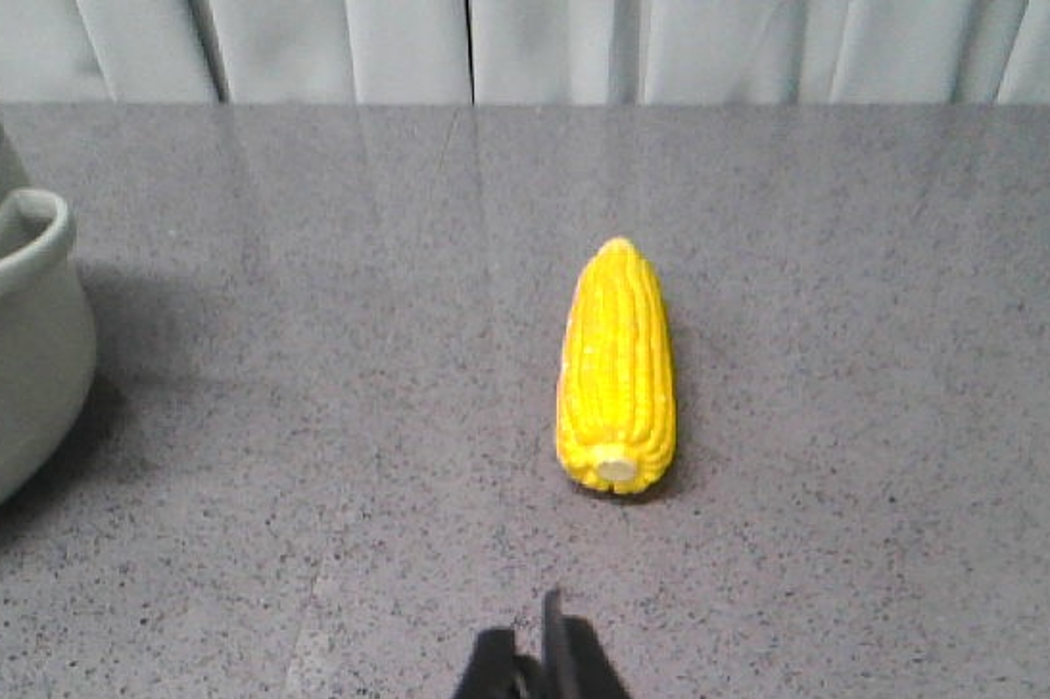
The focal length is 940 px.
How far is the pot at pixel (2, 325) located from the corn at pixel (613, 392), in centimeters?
24.1 centimeters
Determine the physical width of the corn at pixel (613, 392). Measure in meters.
0.048 meters
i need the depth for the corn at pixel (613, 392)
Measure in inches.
15.6 inches
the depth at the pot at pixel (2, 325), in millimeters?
366 millimeters
